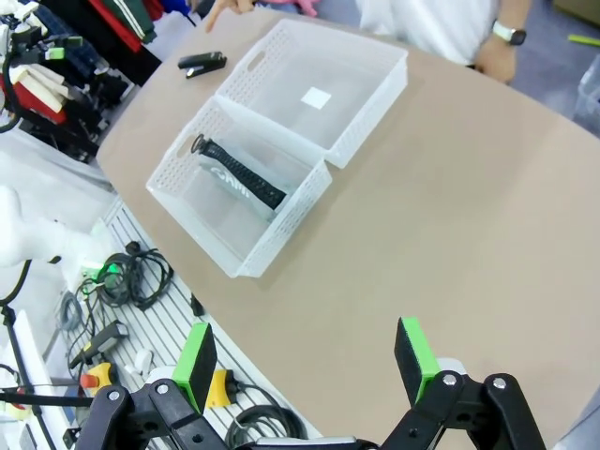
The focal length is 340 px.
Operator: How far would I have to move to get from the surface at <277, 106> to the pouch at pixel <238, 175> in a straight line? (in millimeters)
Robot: 217
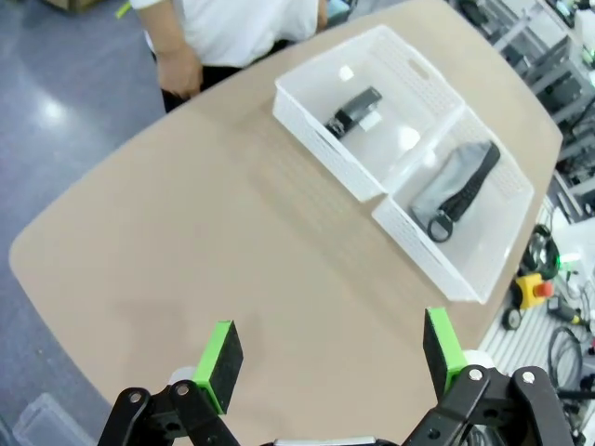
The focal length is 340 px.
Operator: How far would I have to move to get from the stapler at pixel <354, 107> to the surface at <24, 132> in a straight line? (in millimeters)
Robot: 1582
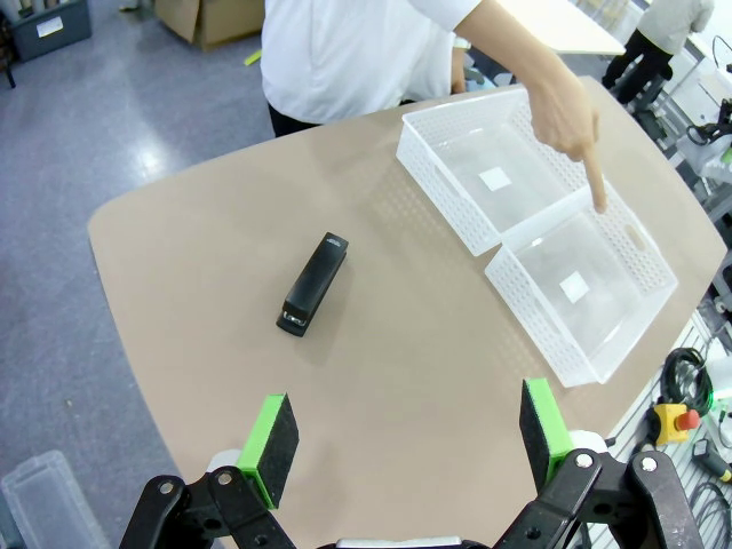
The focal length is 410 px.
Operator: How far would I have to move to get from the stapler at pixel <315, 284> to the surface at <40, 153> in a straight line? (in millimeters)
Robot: 1855
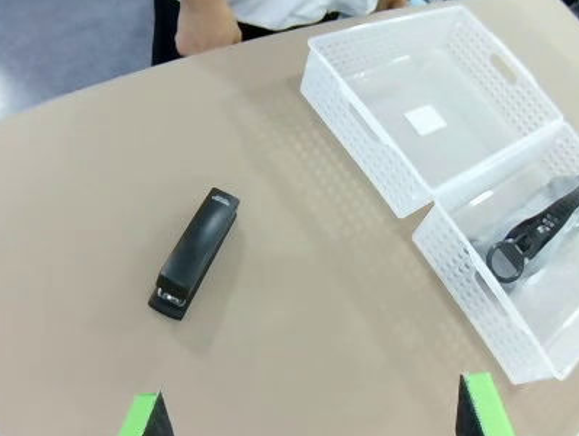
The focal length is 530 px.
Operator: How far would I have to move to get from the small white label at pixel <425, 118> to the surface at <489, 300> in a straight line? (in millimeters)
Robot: 266
